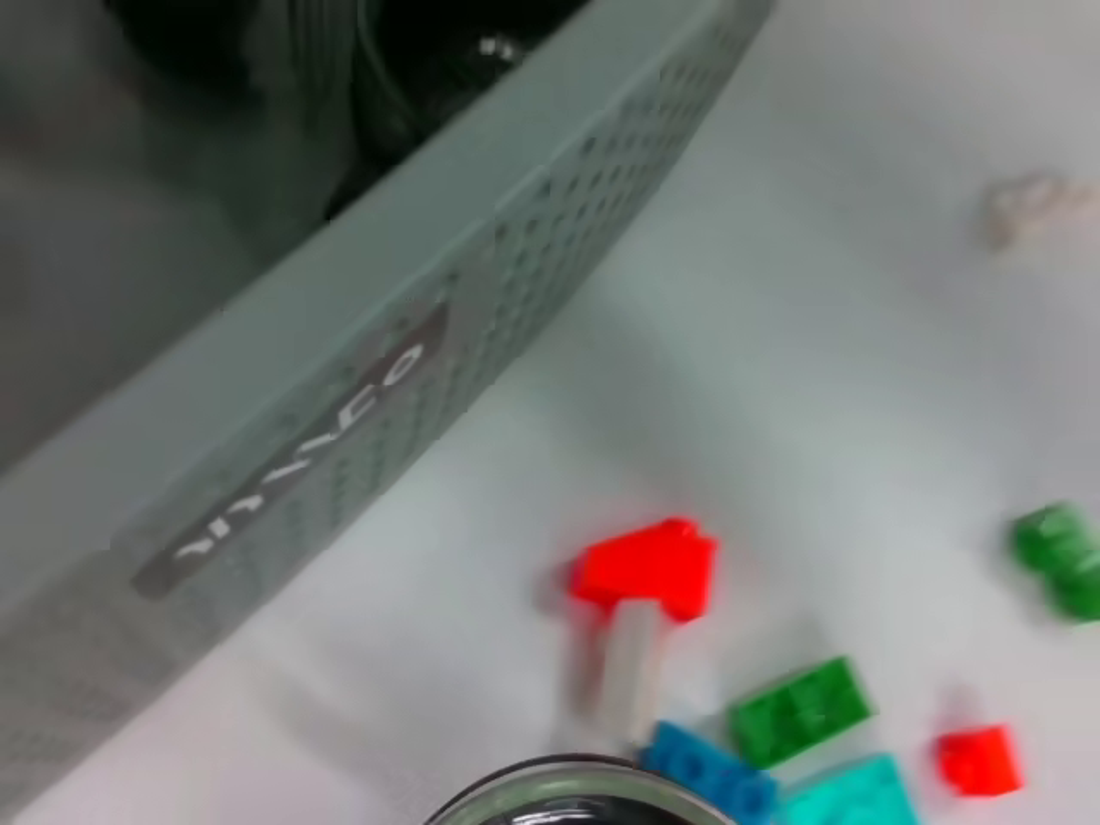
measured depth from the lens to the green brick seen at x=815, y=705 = 25 centimeters
